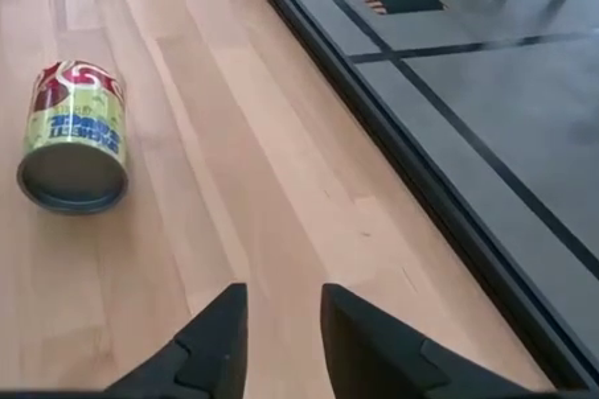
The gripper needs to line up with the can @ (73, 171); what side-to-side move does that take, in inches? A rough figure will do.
5in left
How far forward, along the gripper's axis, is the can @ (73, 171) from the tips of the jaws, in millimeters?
about 165mm
